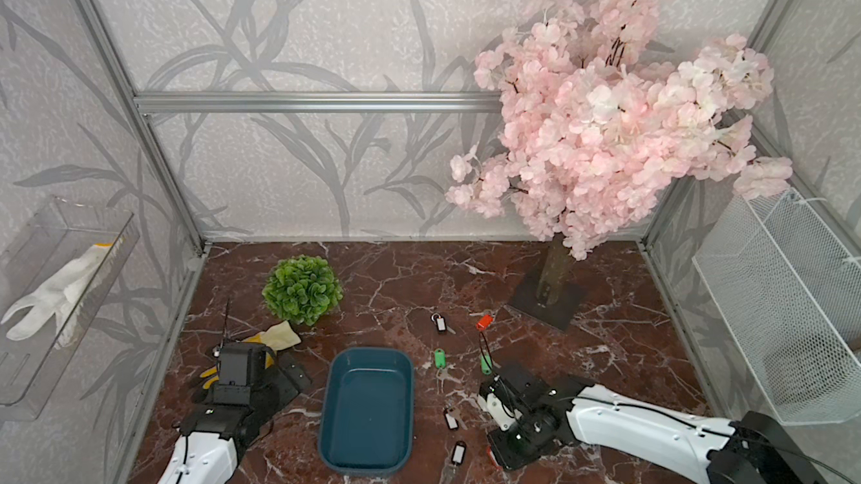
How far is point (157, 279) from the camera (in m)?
1.104
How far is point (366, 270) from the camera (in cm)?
117.6
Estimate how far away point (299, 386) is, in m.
0.781
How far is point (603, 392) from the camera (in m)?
0.605
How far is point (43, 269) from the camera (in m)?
0.748
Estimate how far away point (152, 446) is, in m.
0.895
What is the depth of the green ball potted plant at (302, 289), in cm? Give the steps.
Endpoints: (276, 263), (328, 315)
Physical size ≈ 15.1 cm
Apparent size = √((328 - 276)² + (315 - 263)²) = 74 px
Focal length ≈ 480 px
Depth = focal length × physical size / apparent size = 480 × 15.1 / 74 = 97.9 cm
